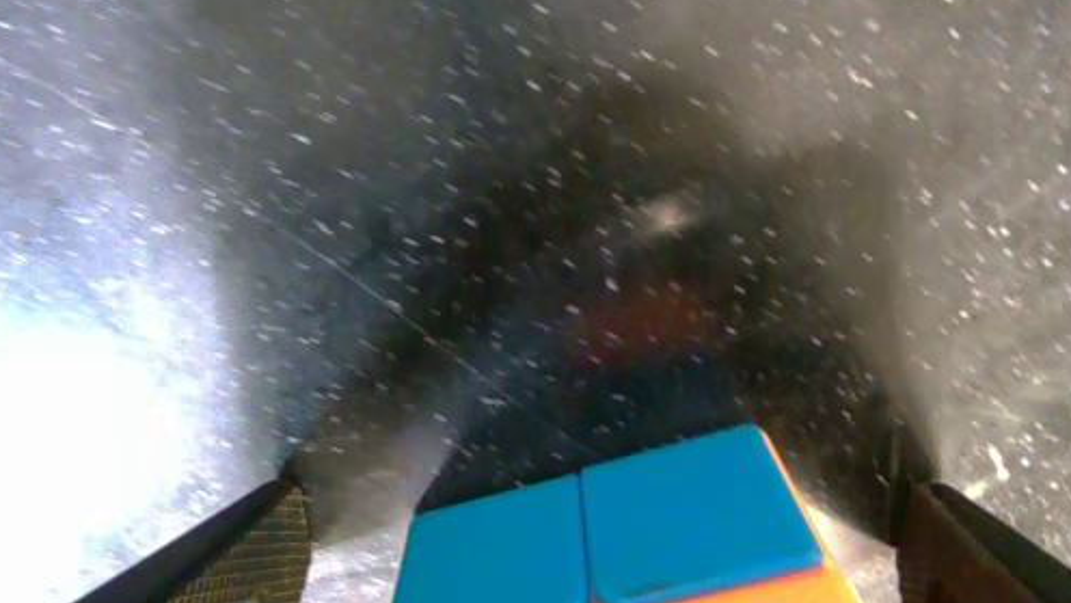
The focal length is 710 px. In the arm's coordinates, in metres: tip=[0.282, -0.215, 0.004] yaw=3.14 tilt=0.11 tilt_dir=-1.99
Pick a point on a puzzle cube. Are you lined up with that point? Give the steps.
Puzzle cube: at (625, 556)
Going straight down, the gripper lands at: (560, 498)
Gap right in the picture ≈ 0.007 m
Gap up in the picture ≈ 0.006 m (measured parallel to the ground, though from here the point appears below the landing spot)
Picture right, in the arm's axes = (cos(yaw), sin(yaw)) = (cos(3.14), sin(3.14)) = (-1.000, 0.002)
Picture up, in the arm's axes = (-sin(yaw), cos(yaw)) = (-0.002, -1.000)
Move = gap right · picture right + gap up · picture up = 0.007 · (-1.000, 0.002) + 0.006 · (-0.002, -1.000) = (-0.007, -0.006) m
Target = tip + move = (0.282, -0.215) + (-0.007, -0.006) = (0.275, -0.221) m
Length of the move = √((-0.007)² + (-0.006)²) = 0.009 m
Lined up (within 0.02 m)? 0.009 < 0.02, so yes
